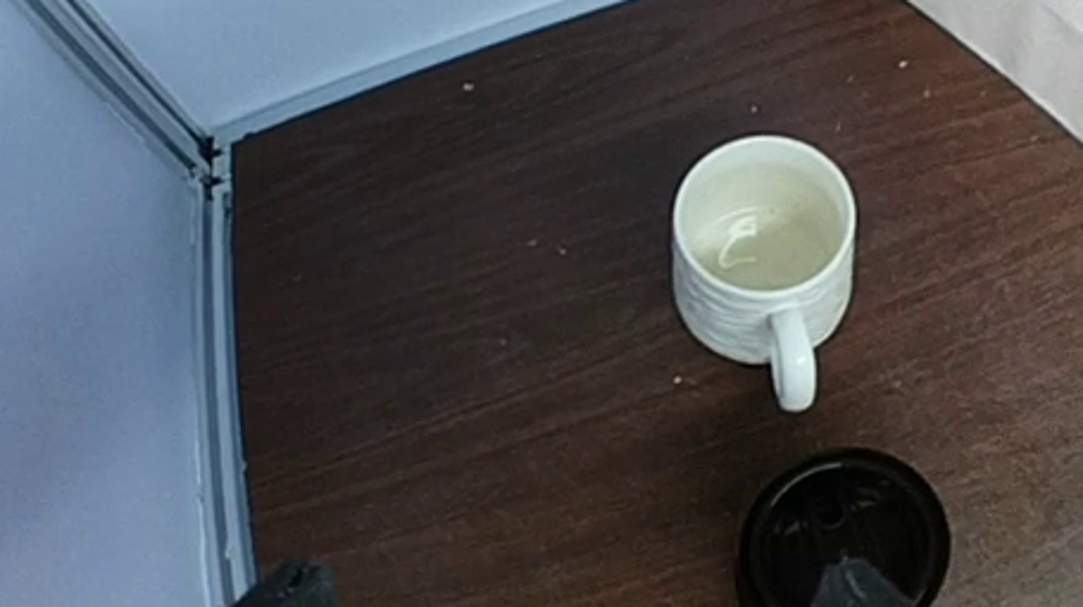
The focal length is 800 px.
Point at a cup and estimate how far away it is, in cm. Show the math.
Position in the image: (765, 210)
Edge pixels: (765, 136), (765, 363)
Size in pixels = 363 - 136 = 227 px
True size ~ 12.0 cm
Distance from the camera = focal length * true size / size in pixels = 800 * 12.0 / 227 = 42.3 cm
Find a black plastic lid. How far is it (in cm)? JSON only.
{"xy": [848, 503], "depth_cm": 32.1}
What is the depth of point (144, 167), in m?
0.566
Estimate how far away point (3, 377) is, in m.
0.350
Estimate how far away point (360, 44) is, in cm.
60.8
